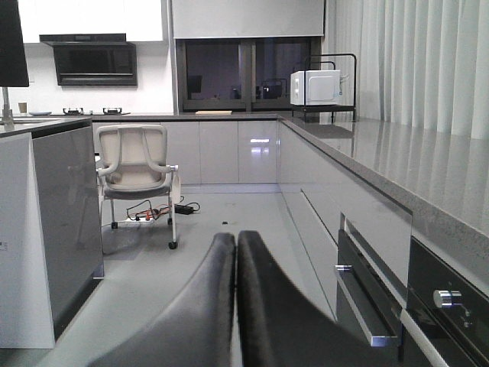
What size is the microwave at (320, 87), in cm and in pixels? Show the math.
Actual span ≈ 37.2 cm
Edge pixels: (291, 87), (339, 87)
Span in the image = 339 − 291 = 48 px
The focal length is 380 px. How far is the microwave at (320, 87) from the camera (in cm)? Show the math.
Distance from the camera = focal length × actual span ÷ span in the image = 380 × 37.2 ÷ 48 = 294.5 cm
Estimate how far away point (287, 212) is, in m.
3.343
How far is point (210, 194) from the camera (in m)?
3.980
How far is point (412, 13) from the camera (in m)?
2.262
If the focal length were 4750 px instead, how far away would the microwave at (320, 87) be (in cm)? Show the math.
Distance from the camera = focal length × actual span ÷ span in the image = 4750 × 37.2 ÷ 48 = 3681.2 cm
